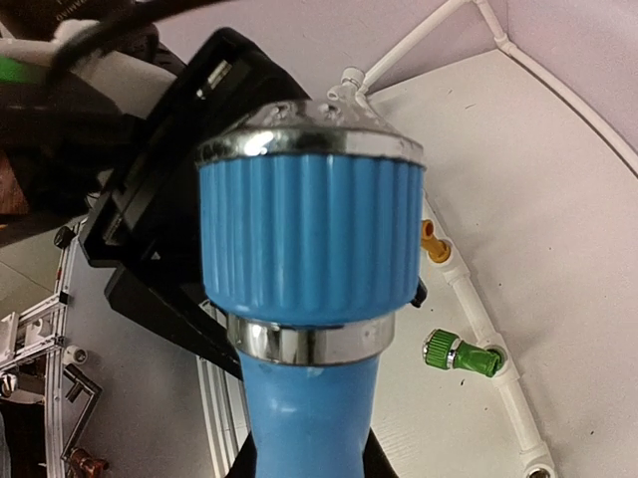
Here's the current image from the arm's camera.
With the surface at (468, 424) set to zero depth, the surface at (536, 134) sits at sixteen centimetres.
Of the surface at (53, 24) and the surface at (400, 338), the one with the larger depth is the surface at (400, 338).
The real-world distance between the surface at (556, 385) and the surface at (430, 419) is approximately seventeen centimetres.
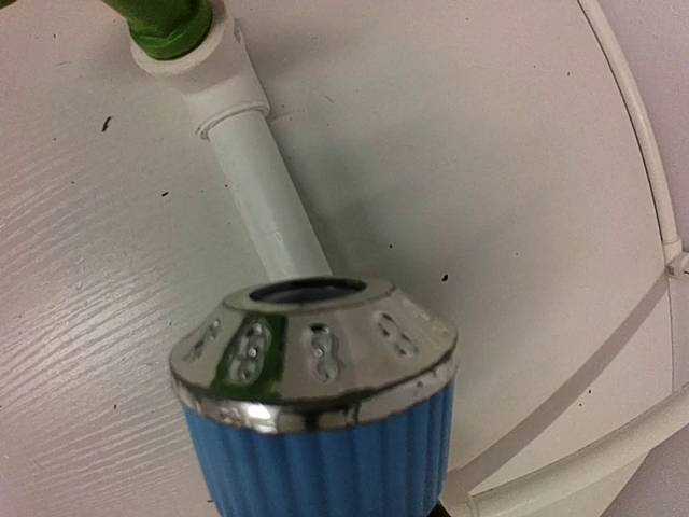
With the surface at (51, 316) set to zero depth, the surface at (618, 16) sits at thirteen centimetres.
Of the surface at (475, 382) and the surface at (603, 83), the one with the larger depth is the surface at (603, 83).
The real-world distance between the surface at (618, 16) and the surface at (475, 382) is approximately forty-two centimetres.
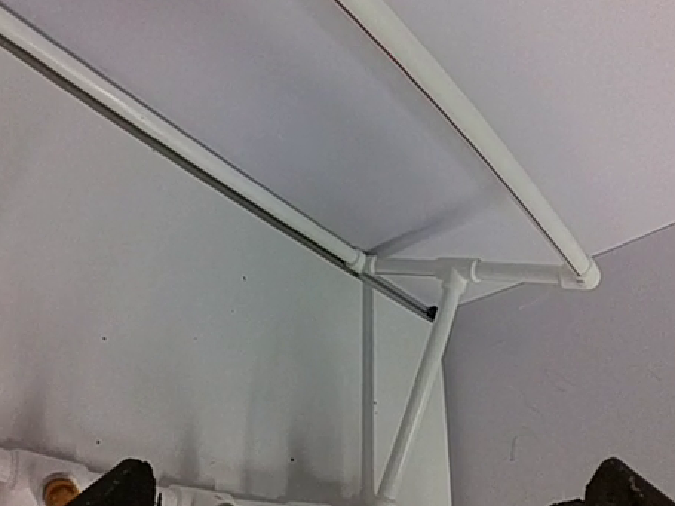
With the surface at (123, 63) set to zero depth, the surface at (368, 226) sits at twenty-six centimetres.
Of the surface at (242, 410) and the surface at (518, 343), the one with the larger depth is the surface at (518, 343).
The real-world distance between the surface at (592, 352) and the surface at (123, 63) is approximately eighty-one centimetres.
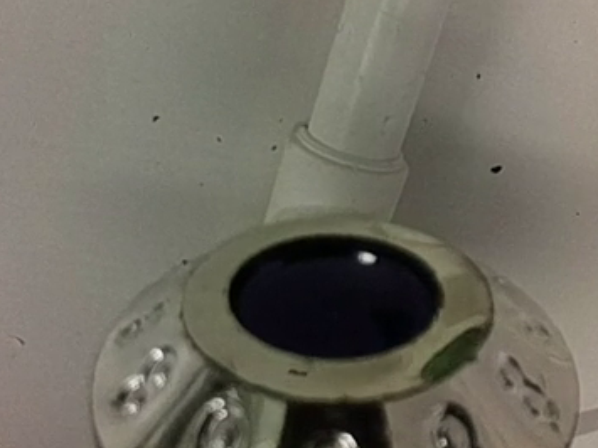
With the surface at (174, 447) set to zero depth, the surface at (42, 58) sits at six centimetres.
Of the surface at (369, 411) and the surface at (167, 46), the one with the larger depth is the surface at (167, 46).
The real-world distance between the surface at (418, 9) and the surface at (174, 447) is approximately eleven centimetres.
